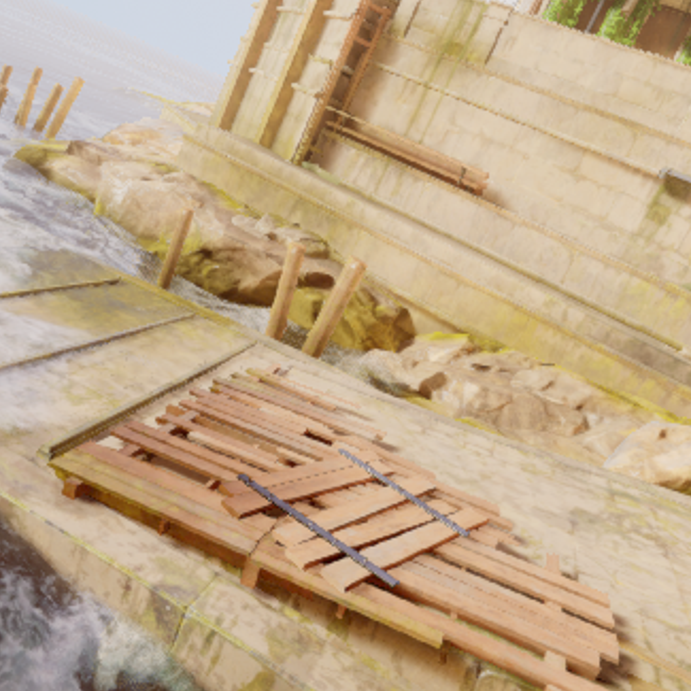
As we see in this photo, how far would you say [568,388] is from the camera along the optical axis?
13699mm

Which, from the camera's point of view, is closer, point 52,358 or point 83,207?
point 52,358

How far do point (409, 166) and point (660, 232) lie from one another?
6056 millimetres

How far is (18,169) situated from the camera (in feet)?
55.7

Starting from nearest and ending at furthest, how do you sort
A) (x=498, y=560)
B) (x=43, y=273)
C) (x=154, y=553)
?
(x=154, y=553) < (x=498, y=560) < (x=43, y=273)

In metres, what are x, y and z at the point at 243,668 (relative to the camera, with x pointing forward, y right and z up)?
(5.57, -0.82, -2.49)

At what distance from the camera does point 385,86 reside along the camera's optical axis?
17703 mm

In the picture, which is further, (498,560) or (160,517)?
(498,560)

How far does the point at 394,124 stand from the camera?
1774cm

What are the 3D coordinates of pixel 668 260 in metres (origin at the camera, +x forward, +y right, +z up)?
(15.43, 7.09, 1.97)

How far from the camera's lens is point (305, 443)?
8.55 meters

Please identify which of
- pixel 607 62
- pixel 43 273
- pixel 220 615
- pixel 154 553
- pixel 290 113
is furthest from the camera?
pixel 290 113

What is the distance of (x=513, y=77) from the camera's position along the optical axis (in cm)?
1648

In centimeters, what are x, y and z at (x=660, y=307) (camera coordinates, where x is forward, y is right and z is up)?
(1547, 687, 94)

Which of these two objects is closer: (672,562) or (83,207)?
(672,562)

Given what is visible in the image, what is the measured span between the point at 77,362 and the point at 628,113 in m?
13.2

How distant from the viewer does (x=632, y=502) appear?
1014cm

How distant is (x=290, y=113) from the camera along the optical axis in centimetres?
1907

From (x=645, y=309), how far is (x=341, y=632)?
12052 millimetres

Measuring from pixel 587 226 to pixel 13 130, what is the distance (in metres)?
18.3

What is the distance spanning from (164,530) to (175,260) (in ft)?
26.9

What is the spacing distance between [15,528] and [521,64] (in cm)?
1519

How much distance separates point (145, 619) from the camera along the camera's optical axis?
5.79 m
